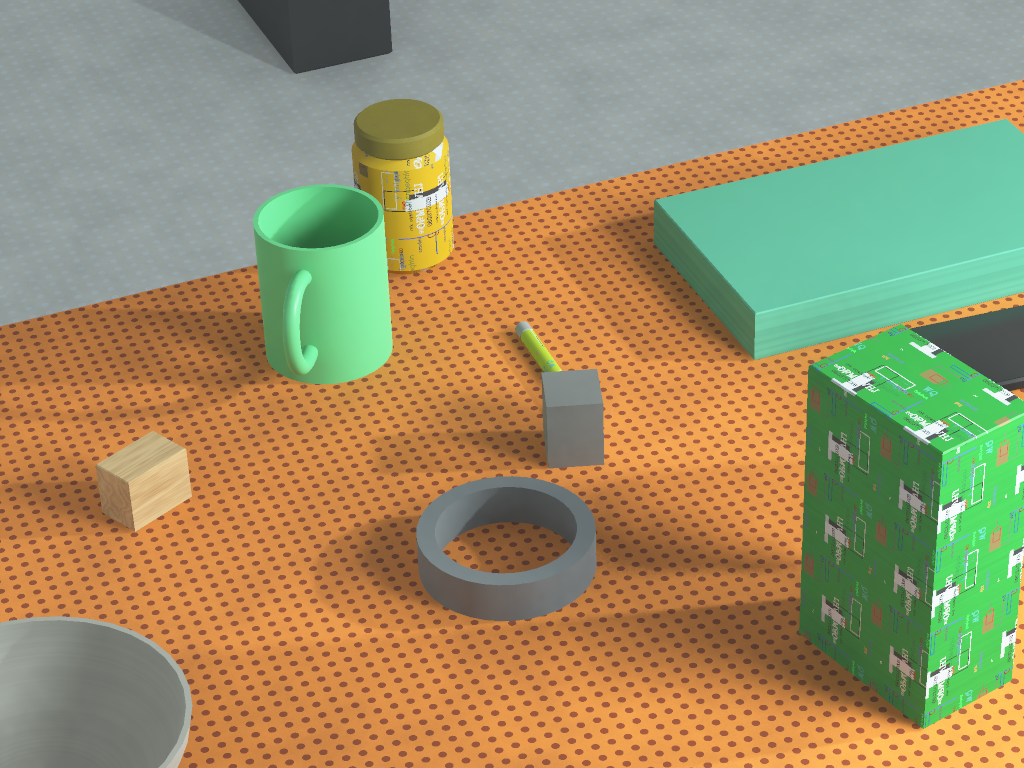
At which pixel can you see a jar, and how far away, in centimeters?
[407, 180], 166.1 centimeters

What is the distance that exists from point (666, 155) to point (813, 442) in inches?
72.20

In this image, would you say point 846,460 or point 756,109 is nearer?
point 846,460

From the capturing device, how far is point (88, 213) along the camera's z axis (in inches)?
120.85

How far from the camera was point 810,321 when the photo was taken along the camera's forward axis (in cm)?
161.2

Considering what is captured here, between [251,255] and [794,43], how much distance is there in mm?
792

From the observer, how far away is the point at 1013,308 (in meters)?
1.64

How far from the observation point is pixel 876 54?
10.917 ft

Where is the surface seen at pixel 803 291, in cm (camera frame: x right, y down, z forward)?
(17.4, -5.5, 161.2)

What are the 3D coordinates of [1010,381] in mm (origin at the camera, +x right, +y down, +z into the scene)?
(290, -1, 1572)

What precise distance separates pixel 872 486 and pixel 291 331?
0.40 meters

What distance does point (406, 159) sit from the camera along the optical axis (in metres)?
1.66

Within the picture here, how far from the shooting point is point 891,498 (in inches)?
50.73

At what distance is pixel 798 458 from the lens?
5.016 feet

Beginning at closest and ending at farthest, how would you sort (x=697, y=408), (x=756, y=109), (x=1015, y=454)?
(x=1015, y=454)
(x=697, y=408)
(x=756, y=109)

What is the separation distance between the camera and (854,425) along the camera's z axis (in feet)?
4.24

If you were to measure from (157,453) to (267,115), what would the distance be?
70.60 inches

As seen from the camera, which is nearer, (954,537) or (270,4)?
(954,537)
